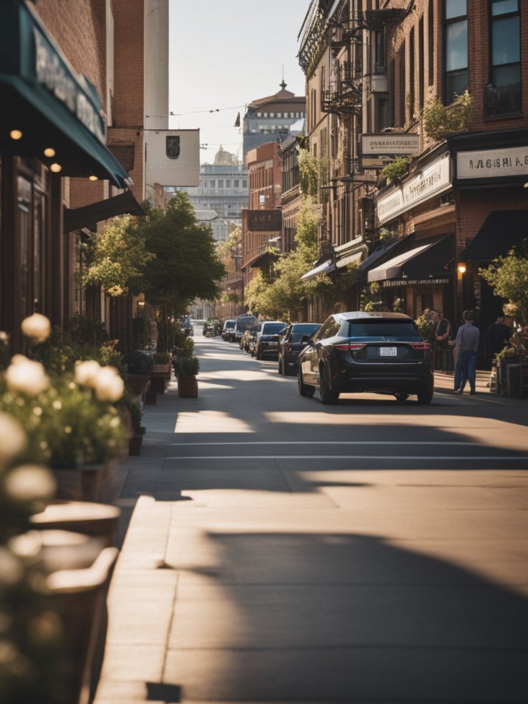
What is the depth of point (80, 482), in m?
5.039
